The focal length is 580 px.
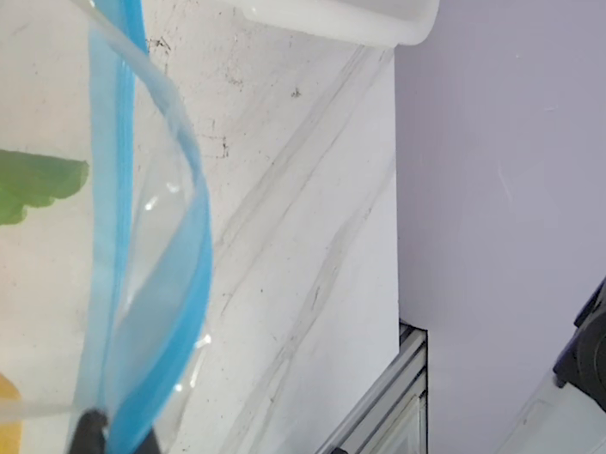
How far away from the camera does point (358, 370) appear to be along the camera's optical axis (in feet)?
2.098

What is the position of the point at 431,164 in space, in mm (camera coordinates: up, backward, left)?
(70, -715, -131)

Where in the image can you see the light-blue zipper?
(115, 146)

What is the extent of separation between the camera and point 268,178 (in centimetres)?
44.5

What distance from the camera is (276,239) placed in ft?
1.532

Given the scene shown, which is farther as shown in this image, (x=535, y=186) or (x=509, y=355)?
(x=509, y=355)

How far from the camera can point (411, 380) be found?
30.20 inches

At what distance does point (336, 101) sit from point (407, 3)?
156 mm

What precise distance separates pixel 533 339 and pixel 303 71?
1.349 feet

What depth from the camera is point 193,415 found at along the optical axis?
1.336 feet

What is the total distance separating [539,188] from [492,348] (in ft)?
0.599

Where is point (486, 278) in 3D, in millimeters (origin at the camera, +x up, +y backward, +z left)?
(-44, -737, -181)

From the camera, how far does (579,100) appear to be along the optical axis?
0.632 metres

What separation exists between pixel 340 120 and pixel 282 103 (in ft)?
0.318

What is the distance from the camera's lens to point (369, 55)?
0.569m

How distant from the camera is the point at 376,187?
0.621 metres
